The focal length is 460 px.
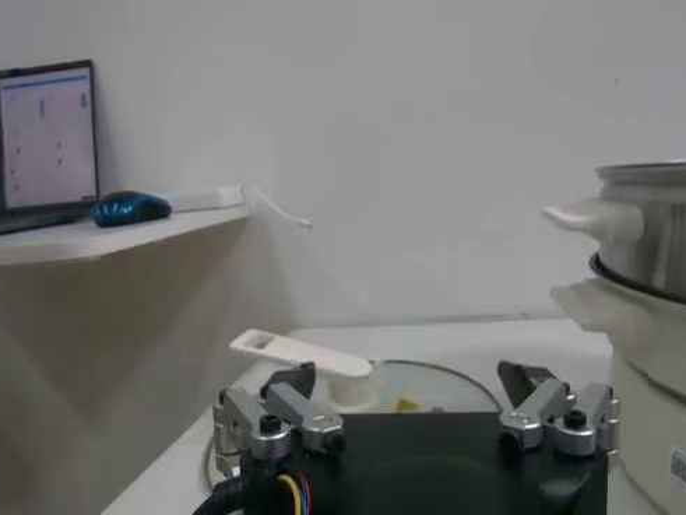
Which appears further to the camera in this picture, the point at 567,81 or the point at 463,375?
the point at 567,81

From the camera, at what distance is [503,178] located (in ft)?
2.157

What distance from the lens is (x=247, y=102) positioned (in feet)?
2.491

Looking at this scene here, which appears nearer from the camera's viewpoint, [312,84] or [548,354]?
[548,354]

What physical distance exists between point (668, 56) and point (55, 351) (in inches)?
46.78

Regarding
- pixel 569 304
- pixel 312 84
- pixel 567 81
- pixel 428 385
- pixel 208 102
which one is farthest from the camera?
pixel 208 102

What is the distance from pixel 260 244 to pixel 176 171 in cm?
19.5

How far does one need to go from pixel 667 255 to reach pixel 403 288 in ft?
1.650

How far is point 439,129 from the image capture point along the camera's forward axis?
0.673 m

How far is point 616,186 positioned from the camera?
0.284 metres

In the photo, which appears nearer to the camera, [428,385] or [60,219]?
[428,385]

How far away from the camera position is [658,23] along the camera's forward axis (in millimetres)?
566

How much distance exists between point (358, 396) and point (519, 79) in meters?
0.485

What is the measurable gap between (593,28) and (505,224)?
28.3 centimetres

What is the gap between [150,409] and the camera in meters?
0.940

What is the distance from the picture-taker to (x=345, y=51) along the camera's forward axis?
0.696 metres

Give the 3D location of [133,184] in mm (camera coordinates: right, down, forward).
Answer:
(-371, -130, 852)

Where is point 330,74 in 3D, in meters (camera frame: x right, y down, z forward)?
(-0.018, -0.277, 0.710)

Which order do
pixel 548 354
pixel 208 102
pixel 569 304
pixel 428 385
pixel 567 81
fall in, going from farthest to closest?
pixel 208 102 > pixel 567 81 > pixel 548 354 > pixel 428 385 > pixel 569 304

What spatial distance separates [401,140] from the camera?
0.693 metres

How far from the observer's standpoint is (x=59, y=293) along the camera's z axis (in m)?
0.954

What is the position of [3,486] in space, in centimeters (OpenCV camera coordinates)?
(-77.9, 52.6, 111.3)

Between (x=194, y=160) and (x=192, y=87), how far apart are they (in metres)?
0.117
